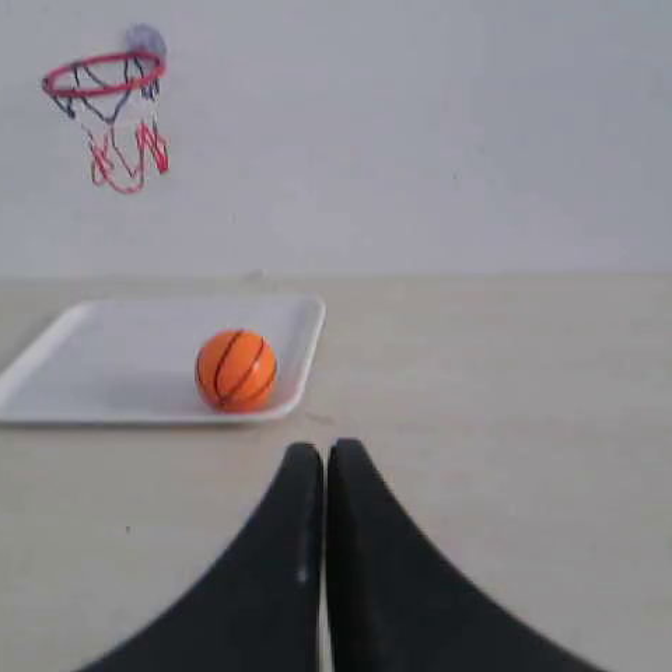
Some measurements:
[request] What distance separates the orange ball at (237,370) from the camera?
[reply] about 482 millimeters
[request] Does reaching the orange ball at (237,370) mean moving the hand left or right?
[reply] left
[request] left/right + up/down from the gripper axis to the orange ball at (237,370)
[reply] 58 millimeters left, 137 millimeters down
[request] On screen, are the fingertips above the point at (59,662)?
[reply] yes
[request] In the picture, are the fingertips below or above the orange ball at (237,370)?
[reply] below
